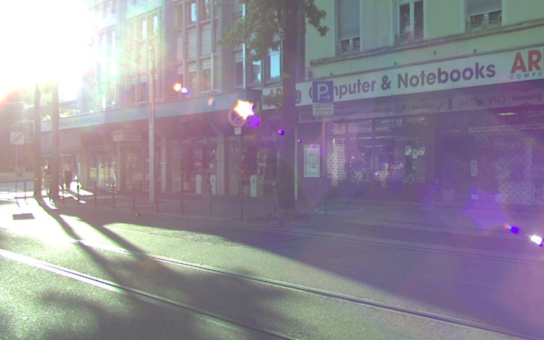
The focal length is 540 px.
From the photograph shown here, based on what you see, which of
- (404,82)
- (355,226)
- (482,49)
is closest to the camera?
(355,226)

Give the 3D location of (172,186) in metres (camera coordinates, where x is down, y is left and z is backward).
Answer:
(0.80, 4.83, -27.56)

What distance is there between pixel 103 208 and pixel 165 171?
30.6 feet

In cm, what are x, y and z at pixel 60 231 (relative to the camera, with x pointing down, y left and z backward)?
(126, 444, -1215)

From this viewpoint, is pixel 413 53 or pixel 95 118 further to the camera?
pixel 95 118

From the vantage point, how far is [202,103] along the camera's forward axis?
820 inches

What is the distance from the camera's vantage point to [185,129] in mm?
26668

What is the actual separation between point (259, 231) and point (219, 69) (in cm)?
1395

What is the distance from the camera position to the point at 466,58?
503 inches

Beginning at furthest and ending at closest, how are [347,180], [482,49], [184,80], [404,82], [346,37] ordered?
[184,80]
[346,37]
[347,180]
[404,82]
[482,49]

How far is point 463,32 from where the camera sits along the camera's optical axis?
582 inches

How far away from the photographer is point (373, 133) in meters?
17.4

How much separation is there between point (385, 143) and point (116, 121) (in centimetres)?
1775

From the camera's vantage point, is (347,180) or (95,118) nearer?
(347,180)

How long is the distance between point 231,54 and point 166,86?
12.6ft

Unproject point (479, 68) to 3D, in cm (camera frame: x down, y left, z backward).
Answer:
(-241, -505, -1249)

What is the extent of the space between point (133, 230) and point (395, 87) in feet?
25.7

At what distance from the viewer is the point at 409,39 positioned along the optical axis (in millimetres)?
16106

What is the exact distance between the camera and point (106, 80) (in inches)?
1291

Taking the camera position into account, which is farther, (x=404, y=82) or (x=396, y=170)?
(x=396, y=170)

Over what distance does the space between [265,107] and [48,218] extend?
25.5ft

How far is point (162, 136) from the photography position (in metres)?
27.4

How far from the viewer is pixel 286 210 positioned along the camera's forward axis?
46.6ft
